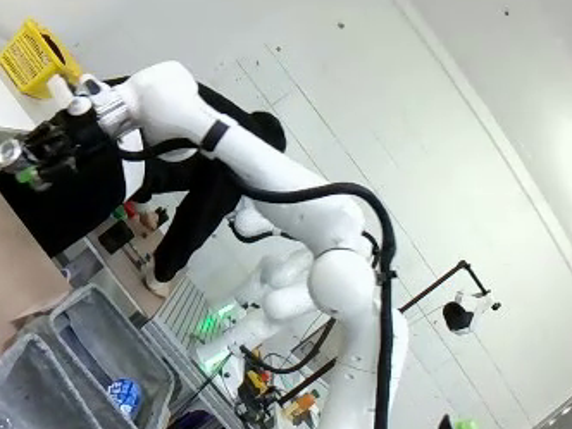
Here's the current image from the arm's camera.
farther object (the spot at 109,378 | the spot at 312,95):
the spot at 312,95
farther target (the spot at 19,421, the spot at 452,24):
the spot at 452,24
sensor-to-spot at 238,68 distance:
3.52 m
sensor-to-spot at 162,321 distance:
2.10 m
the spot at 130,230 depth value:
2.17 m
